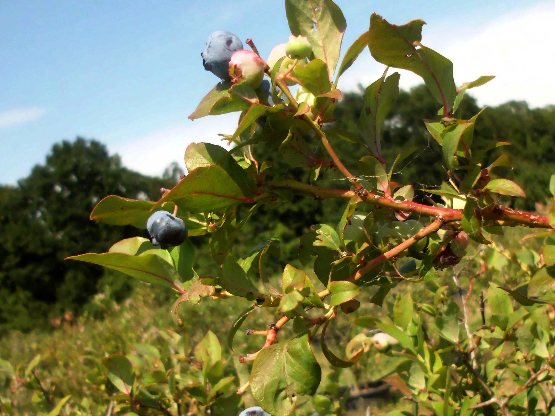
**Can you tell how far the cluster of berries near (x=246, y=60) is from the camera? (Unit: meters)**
approx. 0.22 m

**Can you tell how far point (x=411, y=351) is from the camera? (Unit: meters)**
approx. 0.38 m

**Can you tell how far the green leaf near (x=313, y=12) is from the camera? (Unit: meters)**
approx. 0.23 m

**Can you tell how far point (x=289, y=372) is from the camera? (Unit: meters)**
approx. 0.21 m

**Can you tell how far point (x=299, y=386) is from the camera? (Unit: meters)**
approx. 0.21 m

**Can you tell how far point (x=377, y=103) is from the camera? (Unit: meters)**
approx. 0.24 m

